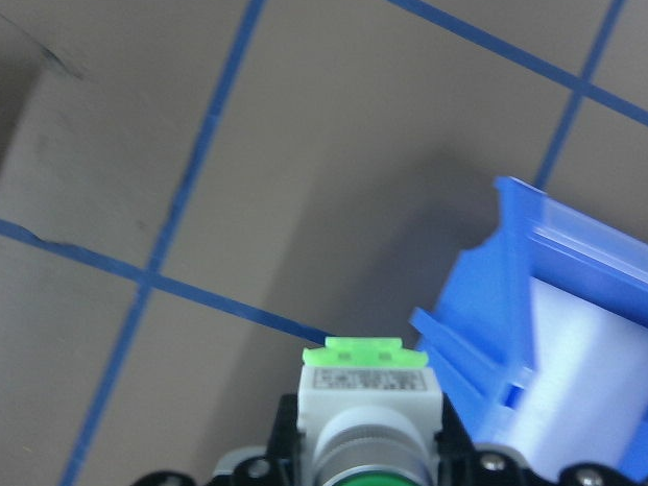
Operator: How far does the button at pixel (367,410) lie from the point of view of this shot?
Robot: 0.133 meters.
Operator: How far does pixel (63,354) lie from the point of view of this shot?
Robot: 0.328 meters.
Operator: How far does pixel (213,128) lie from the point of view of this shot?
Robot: 0.322 meters.
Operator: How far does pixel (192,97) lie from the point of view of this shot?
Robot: 0.318 meters.
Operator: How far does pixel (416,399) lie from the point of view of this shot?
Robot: 0.133 meters.
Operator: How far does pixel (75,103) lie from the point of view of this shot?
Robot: 0.310 meters.
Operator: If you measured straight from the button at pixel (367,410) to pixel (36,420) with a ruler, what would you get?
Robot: 0.298 meters.
